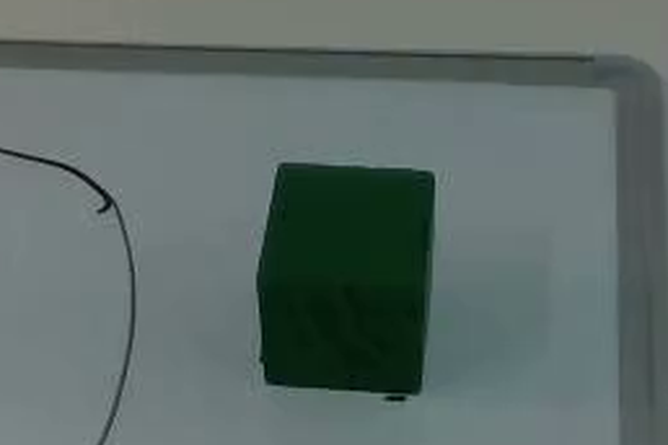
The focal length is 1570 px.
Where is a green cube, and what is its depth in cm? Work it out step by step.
Position in the image: (348, 275)
Edges: (338, 389), (350, 167)
Apparent span = √((350 - 338)² + (389 - 167)²) = 222 px
True span ≈ 6.8 cm
Depth = focal length × true span / apparent span = 1570 × 6.8 / 222 = 48.1 cm
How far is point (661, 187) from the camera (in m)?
0.545
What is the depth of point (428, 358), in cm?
49.5
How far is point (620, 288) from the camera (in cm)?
51.3
